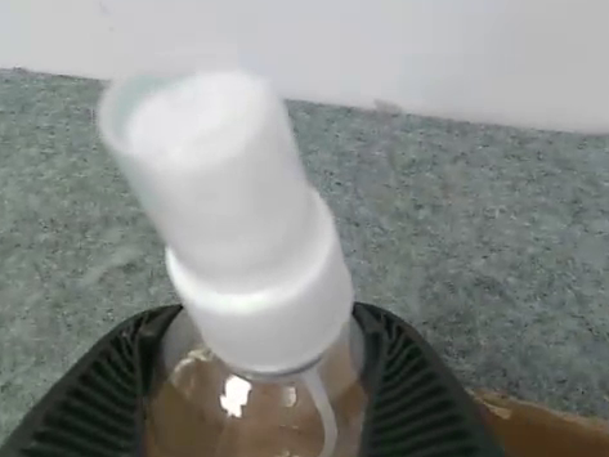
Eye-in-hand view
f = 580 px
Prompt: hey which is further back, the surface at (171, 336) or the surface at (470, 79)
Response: The surface at (470, 79)

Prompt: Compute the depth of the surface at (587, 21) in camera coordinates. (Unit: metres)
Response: 0.250 meters

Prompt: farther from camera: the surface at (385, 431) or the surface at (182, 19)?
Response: The surface at (182, 19)

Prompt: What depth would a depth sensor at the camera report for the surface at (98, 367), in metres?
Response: 0.103 meters

